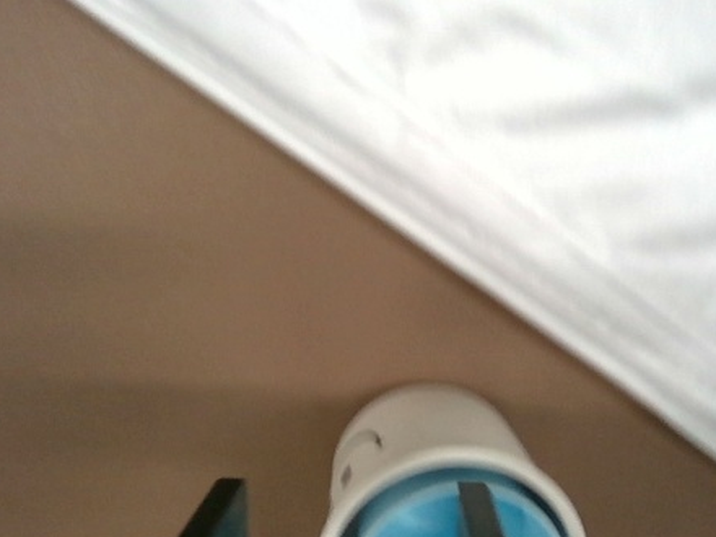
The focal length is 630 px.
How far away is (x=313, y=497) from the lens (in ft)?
0.97

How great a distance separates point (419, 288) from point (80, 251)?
149 mm

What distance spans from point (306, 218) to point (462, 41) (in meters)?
0.10

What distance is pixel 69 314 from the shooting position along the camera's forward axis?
0.28 meters

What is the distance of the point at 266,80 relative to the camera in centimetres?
26.7

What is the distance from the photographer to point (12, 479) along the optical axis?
0.967 feet

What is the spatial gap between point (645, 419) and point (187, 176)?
237mm

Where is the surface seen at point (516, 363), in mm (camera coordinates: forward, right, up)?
(287, 73, -44)

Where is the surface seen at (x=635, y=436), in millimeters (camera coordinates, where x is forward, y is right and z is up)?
(291, 133, -81)

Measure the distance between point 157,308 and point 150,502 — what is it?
0.09 m

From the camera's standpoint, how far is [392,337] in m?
0.28

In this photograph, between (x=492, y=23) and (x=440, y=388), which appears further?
(x=440, y=388)

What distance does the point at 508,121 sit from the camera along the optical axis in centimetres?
27.0

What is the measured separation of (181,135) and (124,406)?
0.407 feet

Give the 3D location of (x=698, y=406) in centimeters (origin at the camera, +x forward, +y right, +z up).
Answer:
(28.5, 16.0, -6.5)

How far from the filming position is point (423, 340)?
0.28 metres

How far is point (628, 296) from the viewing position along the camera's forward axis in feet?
0.92

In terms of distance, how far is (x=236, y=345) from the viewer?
0.939 ft

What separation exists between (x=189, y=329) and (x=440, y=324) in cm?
11.2

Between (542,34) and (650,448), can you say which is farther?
(650,448)
